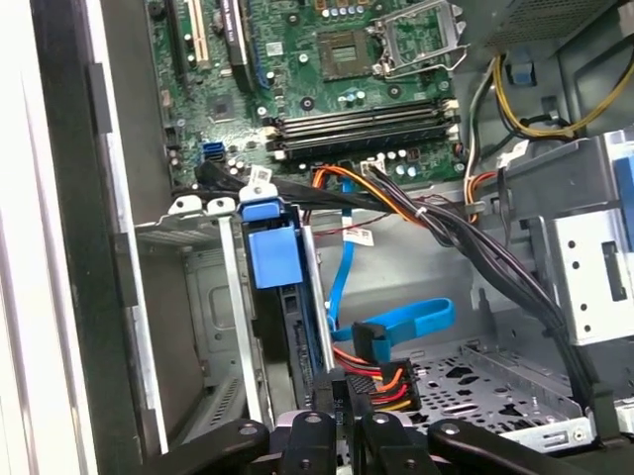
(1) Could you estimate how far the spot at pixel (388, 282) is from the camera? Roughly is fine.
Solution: 0.35 m
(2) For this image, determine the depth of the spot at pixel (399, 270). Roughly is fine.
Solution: 0.35 m
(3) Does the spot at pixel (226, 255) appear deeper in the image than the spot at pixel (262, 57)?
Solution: no
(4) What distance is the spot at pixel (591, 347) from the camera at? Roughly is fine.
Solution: 0.22 m
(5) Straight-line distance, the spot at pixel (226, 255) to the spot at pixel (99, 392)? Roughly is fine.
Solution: 0.08 m
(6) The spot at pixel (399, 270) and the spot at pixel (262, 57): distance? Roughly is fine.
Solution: 0.22 m
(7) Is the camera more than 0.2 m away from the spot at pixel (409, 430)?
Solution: no
